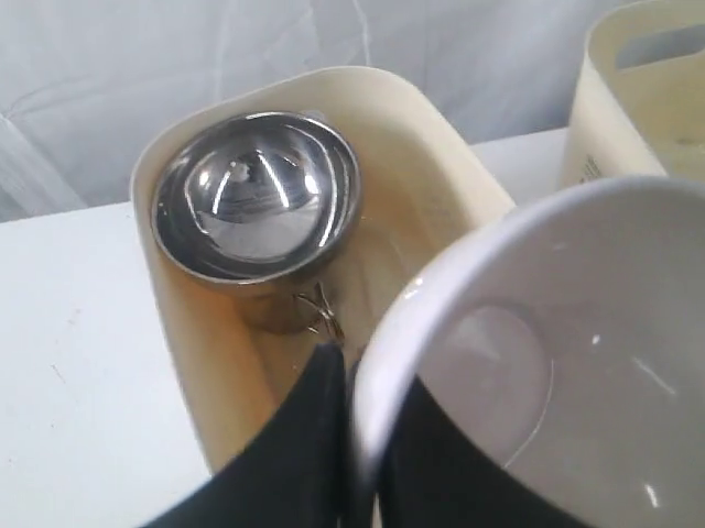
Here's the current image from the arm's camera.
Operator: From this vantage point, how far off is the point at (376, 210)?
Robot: 17 in
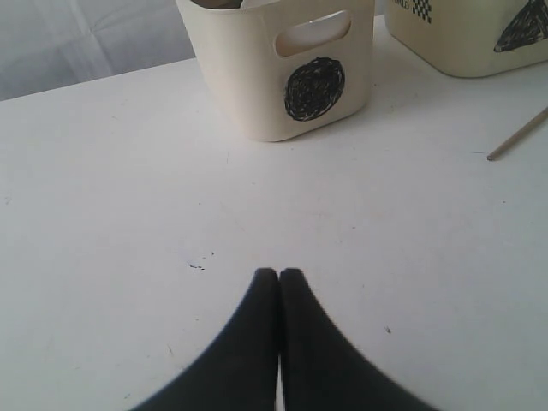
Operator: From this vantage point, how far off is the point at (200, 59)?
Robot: 20 in
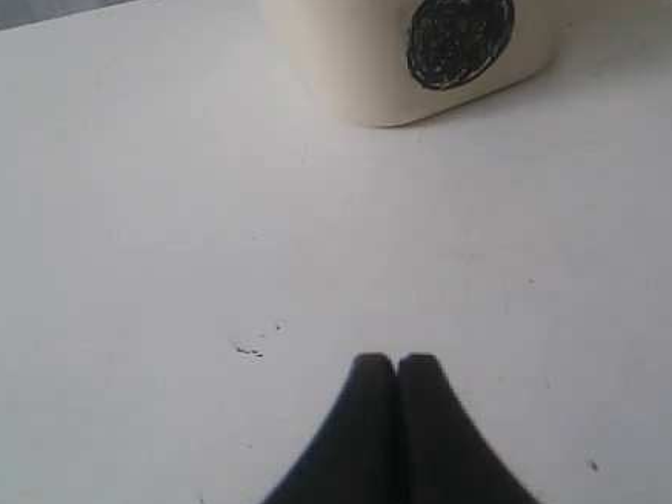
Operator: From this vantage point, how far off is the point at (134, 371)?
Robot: 14 in
